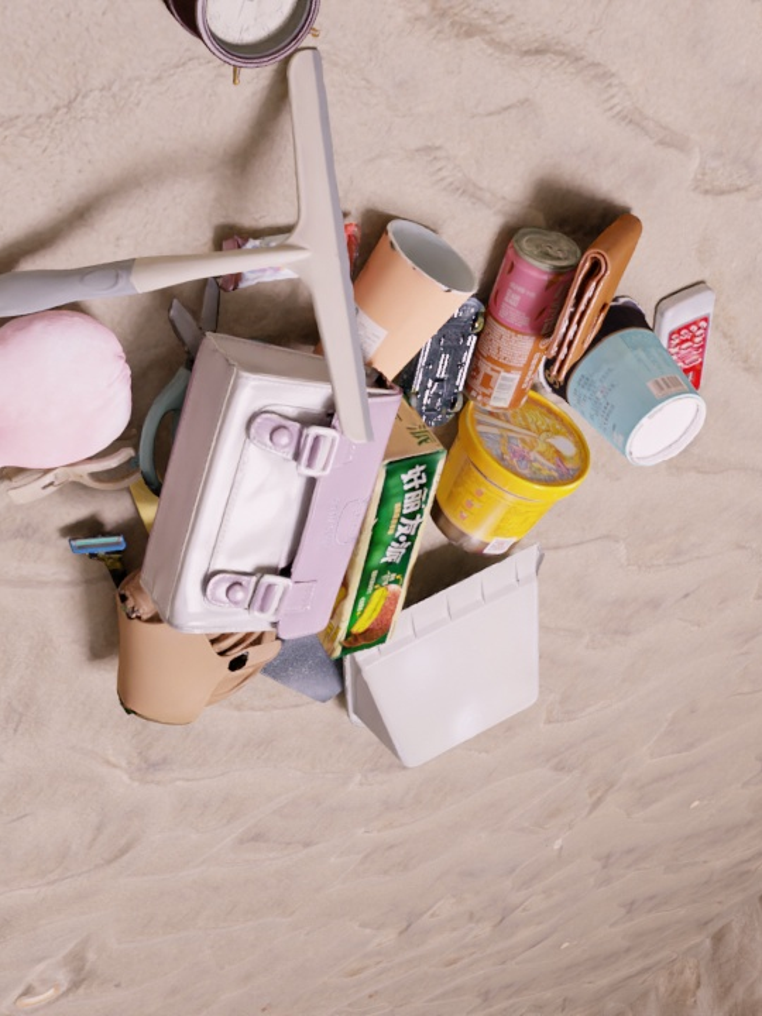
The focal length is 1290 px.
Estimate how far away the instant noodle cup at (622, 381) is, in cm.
111.2
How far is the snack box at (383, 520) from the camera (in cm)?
107.0
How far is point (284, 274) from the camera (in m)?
0.884
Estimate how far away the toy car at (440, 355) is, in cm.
103.9
